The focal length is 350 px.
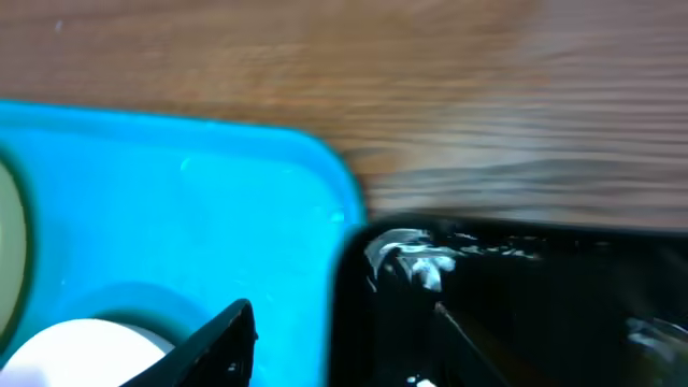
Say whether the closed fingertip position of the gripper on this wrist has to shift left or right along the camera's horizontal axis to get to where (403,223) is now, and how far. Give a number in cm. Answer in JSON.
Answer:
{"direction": "right", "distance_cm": 2.9}

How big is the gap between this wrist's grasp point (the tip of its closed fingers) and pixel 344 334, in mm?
77

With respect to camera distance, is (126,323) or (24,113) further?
(24,113)

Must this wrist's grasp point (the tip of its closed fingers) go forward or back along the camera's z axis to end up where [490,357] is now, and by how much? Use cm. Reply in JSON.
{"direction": "back", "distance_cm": 3.2}

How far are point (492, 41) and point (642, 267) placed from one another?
0.11 meters

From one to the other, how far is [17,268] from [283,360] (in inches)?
8.13

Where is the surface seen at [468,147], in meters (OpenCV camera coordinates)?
(0.058, -0.020, 0.158)

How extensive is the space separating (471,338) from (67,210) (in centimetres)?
26.8

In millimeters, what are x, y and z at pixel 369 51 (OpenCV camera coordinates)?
(14, -72, 178)

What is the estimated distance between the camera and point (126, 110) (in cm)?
22.8

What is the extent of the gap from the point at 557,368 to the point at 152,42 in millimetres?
283

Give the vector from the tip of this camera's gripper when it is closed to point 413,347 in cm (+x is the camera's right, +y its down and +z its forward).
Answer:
(3.3, 3.5, 6.0)

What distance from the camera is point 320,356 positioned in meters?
0.17

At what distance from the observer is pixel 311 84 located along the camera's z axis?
18.6cm

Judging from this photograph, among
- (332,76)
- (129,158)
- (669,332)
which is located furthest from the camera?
(129,158)

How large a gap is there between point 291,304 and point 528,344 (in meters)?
0.11

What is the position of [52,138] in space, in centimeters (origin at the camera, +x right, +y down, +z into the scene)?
(-20.5, -3.8, 24.5)

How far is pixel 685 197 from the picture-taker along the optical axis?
13.1cm

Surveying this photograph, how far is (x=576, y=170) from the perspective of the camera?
14.3cm

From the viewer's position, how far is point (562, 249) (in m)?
0.14

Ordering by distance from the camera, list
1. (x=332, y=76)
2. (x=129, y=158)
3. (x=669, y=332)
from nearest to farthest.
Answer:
(x=669, y=332) → (x=332, y=76) → (x=129, y=158)

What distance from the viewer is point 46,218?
0.24m

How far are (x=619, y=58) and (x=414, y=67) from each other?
0.08 meters

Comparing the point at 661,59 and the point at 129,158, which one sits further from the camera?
the point at 129,158

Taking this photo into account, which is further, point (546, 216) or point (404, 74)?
point (404, 74)

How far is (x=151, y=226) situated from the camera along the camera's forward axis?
0.21 metres

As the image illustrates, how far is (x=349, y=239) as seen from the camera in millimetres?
161
